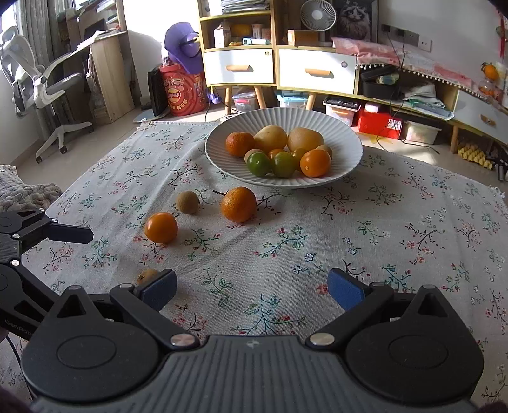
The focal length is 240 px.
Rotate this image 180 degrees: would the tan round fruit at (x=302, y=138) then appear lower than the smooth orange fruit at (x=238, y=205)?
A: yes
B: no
A
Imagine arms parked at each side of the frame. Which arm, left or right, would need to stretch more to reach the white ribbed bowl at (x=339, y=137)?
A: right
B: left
B
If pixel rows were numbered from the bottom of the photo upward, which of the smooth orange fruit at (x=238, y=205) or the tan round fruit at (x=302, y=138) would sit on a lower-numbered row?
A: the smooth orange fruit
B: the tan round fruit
A
